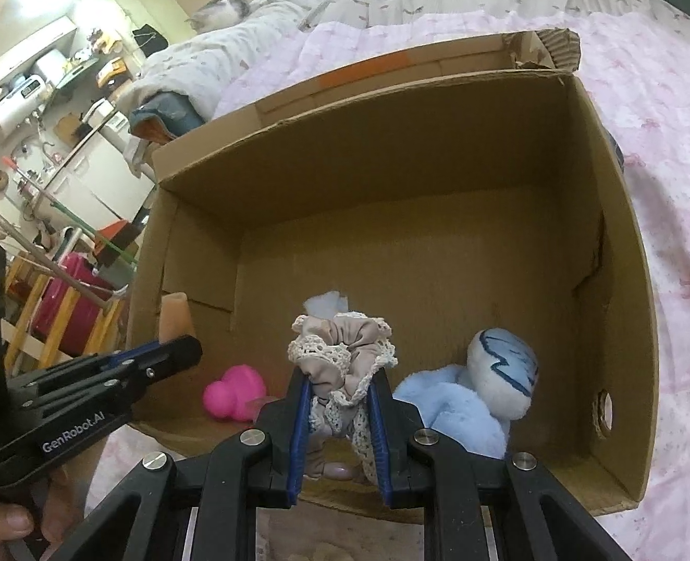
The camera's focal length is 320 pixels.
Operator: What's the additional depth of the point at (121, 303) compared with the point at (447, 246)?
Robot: Seen from the camera, the point at (121, 303) lies further off than the point at (447, 246) by about 42.8 inches.
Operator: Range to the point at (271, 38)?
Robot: The point at (271, 38) appears at a camera distance of 25.0 inches.
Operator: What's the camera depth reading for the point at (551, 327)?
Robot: The point at (551, 327) lies at roughly 6.5 inches from the camera.
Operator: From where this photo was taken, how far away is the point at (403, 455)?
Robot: Measured from the camera, the point at (403, 455) is 2.8 inches away.
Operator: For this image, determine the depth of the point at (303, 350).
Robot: The distance between the lens and the point at (303, 350) is 4.6 inches.
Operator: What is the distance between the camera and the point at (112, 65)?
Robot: The range from the camera to the point at (112, 65) is 72.7 inches.
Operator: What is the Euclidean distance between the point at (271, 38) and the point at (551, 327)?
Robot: The estimated distance from the point at (551, 327) to the point at (271, 38) is 33.8 inches.
